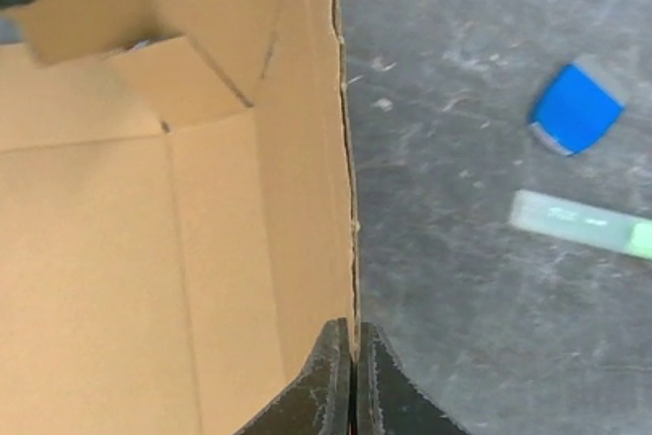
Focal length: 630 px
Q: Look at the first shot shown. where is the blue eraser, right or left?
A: Right
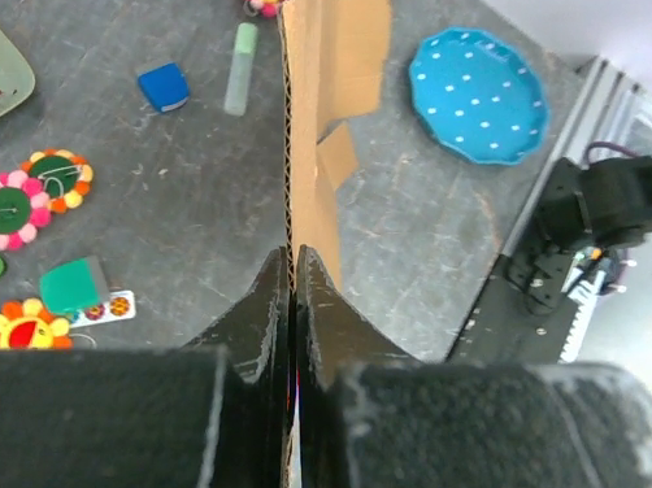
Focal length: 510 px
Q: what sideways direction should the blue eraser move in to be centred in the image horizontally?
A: Right
